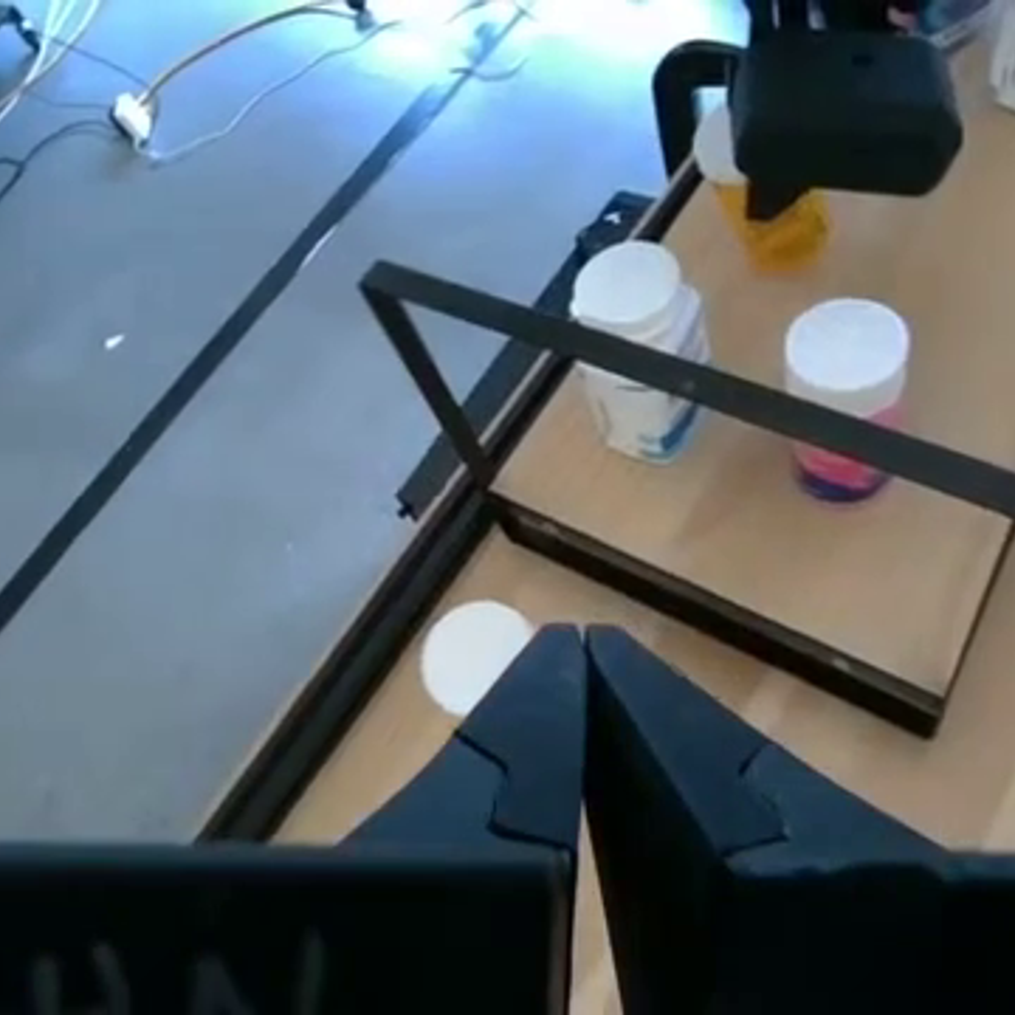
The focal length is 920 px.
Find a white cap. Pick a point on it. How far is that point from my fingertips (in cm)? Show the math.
Where the fingertips would meet: pixel (581, 675), depth ≈ 11.0 cm
White cap: pixel (844, 336), depth ≈ 29.3 cm
Forward = object depth - fingertip depth = 29.3 - 11.0 = 18.3 cm
Right of the fingertips ≈ 10.2 cm
Down from the fingertips ≈ -7.7 cm
Straight-line distance = √(forward² + right² + down²) = √(18.3² + 10.2² + (-7.7)²) = 22.3 cm
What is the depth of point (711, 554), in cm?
36.0
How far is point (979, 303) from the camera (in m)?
0.374
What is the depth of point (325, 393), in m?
1.639
